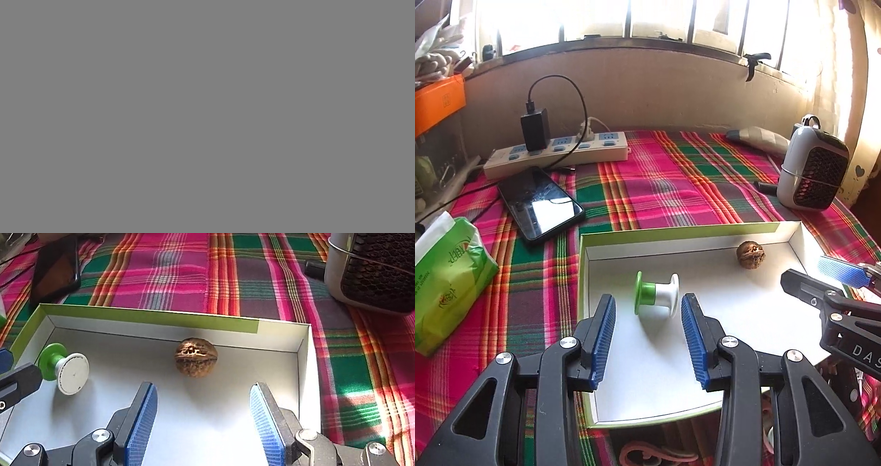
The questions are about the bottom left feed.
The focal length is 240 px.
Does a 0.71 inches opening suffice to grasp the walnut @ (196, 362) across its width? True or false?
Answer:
false
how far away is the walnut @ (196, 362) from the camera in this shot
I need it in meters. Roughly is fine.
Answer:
I'd say 0.16 meters.
